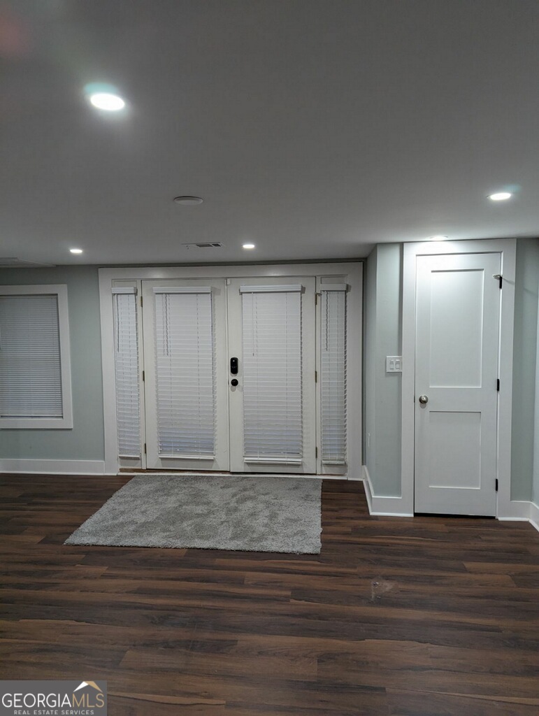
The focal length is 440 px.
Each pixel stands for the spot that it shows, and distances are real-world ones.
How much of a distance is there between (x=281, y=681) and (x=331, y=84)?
2.30 meters

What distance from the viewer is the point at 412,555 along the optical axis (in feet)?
9.96

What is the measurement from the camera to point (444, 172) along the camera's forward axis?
5.94 feet

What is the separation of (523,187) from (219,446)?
3657 mm

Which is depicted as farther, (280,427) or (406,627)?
(280,427)

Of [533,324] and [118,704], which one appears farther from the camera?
[533,324]

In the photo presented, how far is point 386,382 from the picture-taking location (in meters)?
3.67

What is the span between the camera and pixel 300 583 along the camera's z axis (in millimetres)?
2707

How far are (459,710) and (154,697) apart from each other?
1.28 meters

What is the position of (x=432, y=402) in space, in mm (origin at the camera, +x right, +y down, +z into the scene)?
(1338, 365, 3586)

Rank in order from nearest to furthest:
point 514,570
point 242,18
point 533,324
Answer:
point 242,18 → point 514,570 → point 533,324

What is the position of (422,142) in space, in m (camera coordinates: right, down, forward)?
(0.53, -0.74, 1.51)

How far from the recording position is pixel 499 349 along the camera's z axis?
3480 mm

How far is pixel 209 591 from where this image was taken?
8.68 ft

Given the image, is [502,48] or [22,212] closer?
[502,48]

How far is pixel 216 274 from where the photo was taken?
4.58 m

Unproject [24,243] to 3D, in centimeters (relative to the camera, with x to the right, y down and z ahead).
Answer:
(-192, -90, 342)

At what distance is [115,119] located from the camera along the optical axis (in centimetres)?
132

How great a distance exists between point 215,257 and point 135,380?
1608 mm

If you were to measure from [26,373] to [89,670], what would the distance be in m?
3.61

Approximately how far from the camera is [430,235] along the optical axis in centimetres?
323

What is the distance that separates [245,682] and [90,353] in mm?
3696

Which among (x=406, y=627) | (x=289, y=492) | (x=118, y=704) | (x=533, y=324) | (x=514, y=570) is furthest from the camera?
(x=289, y=492)
